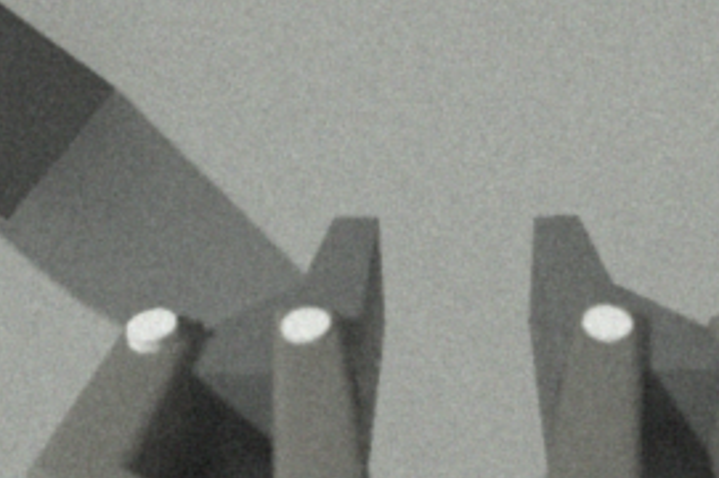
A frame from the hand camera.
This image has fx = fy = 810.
Where's the point at <399, 436> relative to the claw, left or right?
Answer: The point at <399, 436>? left.
Give the up/down error between the gripper's forward axis and the point at <399, 436>, measured in the wrist camera view.
Answer: I'd say 0.082 m down.
What is the forward (approach-axis) distance from the jaw tips to the point at <399, 436>?
Answer: 0.046 m more.
